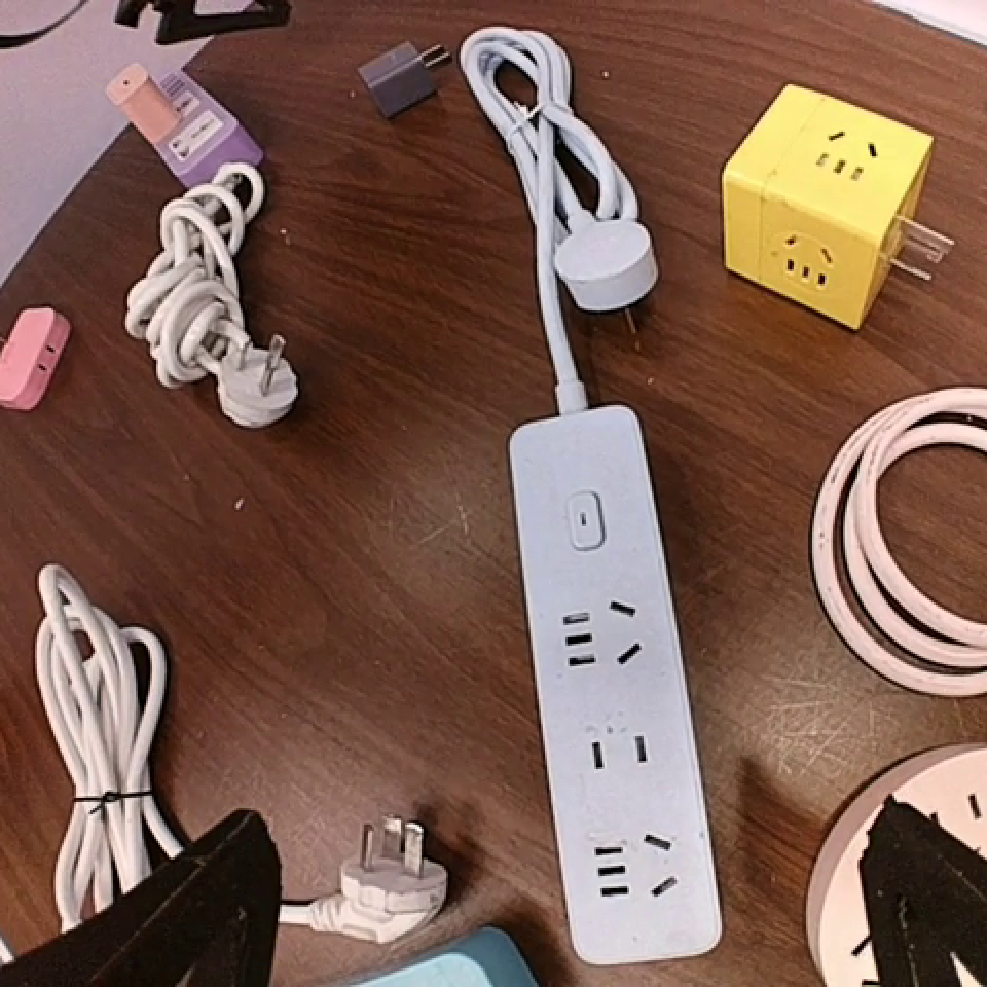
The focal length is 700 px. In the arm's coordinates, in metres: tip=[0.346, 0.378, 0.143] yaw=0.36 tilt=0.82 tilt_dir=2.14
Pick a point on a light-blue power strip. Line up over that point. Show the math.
Light-blue power strip: at (480, 961)
Spot straight below the gripper: (649, 810)
Error right in the image ≈ -0.053 m
Error up in the image ≈ -0.050 m
Image right, in the arm's axes = (cos(yaw), sin(yaw)) = (cos(0.36), sin(0.36)) = (0.936, 0.352)
Image up, in the arm's axes = (-sin(yaw), cos(yaw)) = (-0.352, 0.936)
Move = error right * image right + error up * image up = -0.053 * (0.936, 0.352) + (-0.050) * (-0.352, 0.936) = (-0.032, -0.065) m
New position = tip + move = (0.346, 0.378) + (-0.032, -0.065) = (0.314, 0.313) m
Distance to move = sqrt((-0.032)^2 + (-0.065)^2) = 0.072 m
Lined up before moving (within 0.02 m)? 0.072 >= 0.02, so no
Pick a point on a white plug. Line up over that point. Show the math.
White plug: at (256, 379)
Spot straight below the gripper: (649, 810)
Error right in the image ≈ -0.149 m
Error up in the image ≈ 0.158 m
Image right, in the arm's axes = (cos(yaw), sin(yaw)) = (cos(0.36), sin(0.36)) = (0.936, 0.352)
Image up, in the arm's axes = (-sin(yaw), cos(yaw)) = (-0.352, 0.936)
Move = error right * image right + error up * image up = -0.149 * (0.936, 0.352) + 0.158 * (-0.352, 0.936) = (-0.195, 0.095) m
New position = tip + move = (0.346, 0.378) + (-0.195, 0.095) = (0.151, 0.473) m
Distance to move = sqrt((-0.195)^2 + 0.095^2) = 0.217 m
Lined up before moving (within 0.02 m)? 0.217 >= 0.02, so no
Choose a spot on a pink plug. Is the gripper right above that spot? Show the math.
Pink plug: at (38, 340)
Spot straight below the gripper: (649, 810)
Error right in the image ≈ -0.358 m
Error up in the image ≈ 0.234 m
Image right, in the arm's axes = (cos(yaw), sin(yaw)) = (cos(0.36), sin(0.36)) = (0.936, 0.352)
Image up, in the arm's axes = (-sin(yaw), cos(yaw)) = (-0.352, 0.936)
Move = error right * image right + error up * image up = -0.358 * (0.936, 0.352) + 0.234 * (-0.352, 0.936) = (-0.417, 0.093) m
New position = tip + move = (0.346, 0.378) + (-0.417, 0.093) = (-0.071, 0.471) m
Distance to move = sqrt((-0.417)^2 + 0.093^2) = 0.427 m
Lined up (within 0.02 m)? 0.427 >= 0.02, so no
